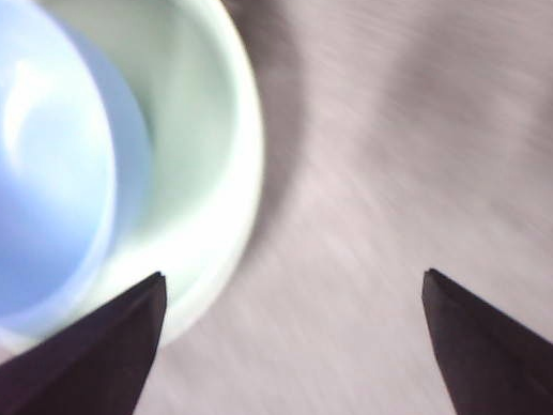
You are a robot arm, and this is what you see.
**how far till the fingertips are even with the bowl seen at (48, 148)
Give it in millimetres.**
About 109 millimetres along the axis.

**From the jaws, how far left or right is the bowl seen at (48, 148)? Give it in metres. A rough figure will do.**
For the bowl seen at (48, 148): 0.11 metres left.

